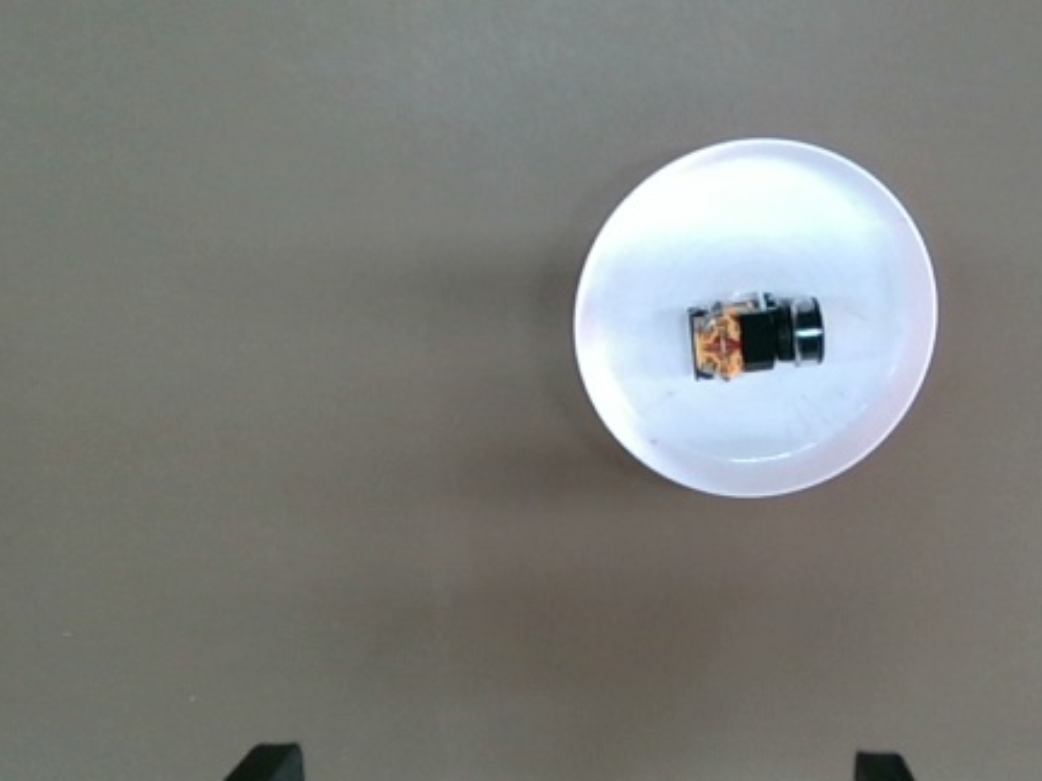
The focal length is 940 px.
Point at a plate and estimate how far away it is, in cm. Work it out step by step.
Location: (736, 218)
Endpoints: (578, 362), (932, 274)
Apparent size = √((932 - 578)² + (362 - 274)²) = 365 px
True size ≈ 18.5 cm
Distance = focal length · true size / apparent size = 940 · 18.5 / 365 = 47.6 cm
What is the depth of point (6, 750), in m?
0.560
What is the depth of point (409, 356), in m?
0.494
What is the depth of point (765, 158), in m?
0.461
